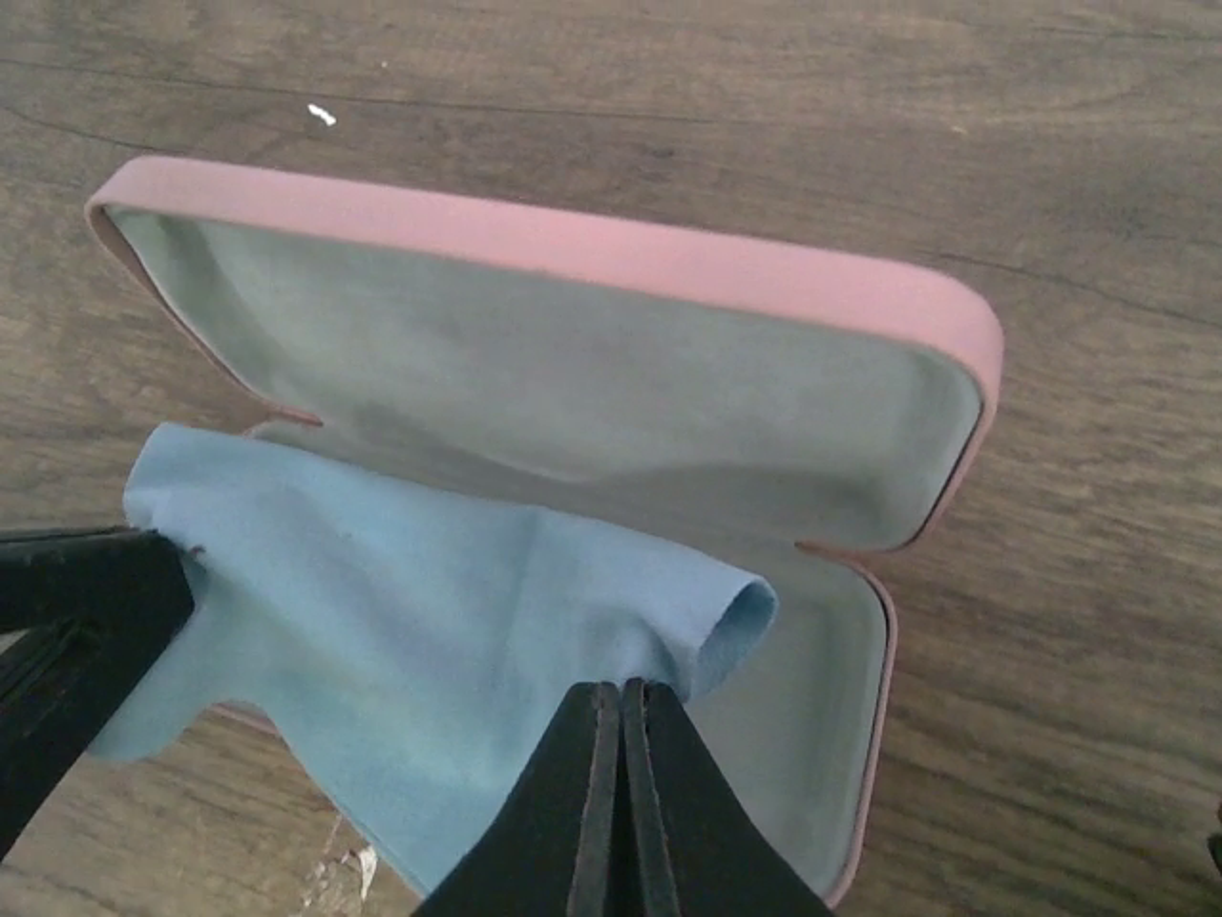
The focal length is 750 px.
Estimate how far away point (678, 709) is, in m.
0.084
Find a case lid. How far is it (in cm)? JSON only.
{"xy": [745, 386], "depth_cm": 13.3}
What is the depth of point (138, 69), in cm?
28.4
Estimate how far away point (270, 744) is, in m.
0.172
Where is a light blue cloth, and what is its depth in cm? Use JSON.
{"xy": [409, 629], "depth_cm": 11.8}
